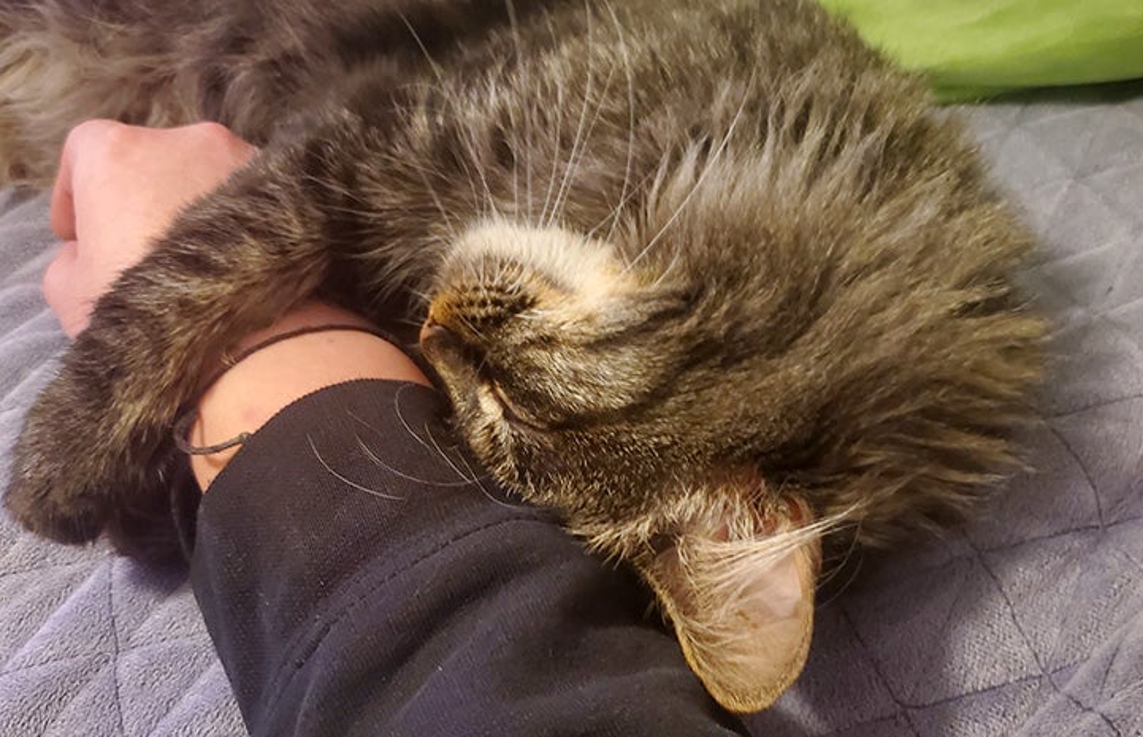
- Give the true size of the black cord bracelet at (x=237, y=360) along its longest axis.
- 6.0 cm.
